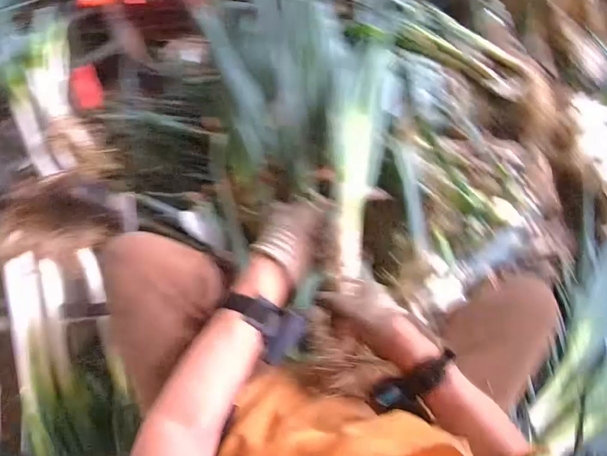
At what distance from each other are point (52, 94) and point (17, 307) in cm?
48.1

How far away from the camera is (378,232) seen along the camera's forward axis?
0.694 meters

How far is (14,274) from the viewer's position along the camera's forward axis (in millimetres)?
574

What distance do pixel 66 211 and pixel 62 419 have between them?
44.9 centimetres

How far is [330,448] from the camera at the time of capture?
251mm

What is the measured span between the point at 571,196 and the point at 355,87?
726 mm

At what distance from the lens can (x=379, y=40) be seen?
0.798 meters

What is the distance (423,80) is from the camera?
0.822m

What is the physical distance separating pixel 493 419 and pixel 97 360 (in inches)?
28.56

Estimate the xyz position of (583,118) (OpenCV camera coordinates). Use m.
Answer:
(0.974, -0.344, 0.944)

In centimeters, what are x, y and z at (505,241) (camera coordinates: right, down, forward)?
(48.0, 3.7, 77.7)

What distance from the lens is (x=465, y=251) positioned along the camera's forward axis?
0.716 metres

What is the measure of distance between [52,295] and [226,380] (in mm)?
536

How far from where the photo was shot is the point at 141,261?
17.73 inches

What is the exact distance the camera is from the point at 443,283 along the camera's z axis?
2.168ft

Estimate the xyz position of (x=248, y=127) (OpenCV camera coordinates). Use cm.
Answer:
(-10.5, -19.4, 69.3)

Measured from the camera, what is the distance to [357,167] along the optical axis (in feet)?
1.845
